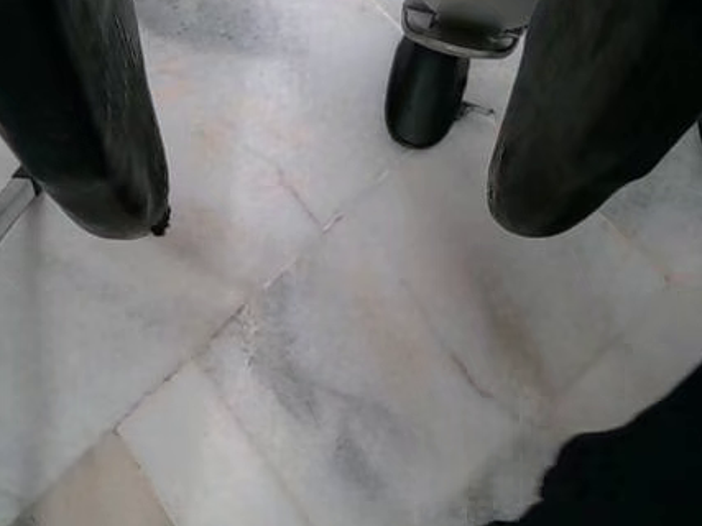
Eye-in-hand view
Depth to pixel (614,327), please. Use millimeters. 650
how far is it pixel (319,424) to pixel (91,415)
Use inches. 9.4
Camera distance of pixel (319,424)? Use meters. 0.659
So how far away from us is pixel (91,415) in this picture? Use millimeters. 664
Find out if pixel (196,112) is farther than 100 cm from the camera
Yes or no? no
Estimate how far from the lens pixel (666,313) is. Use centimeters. 64.9
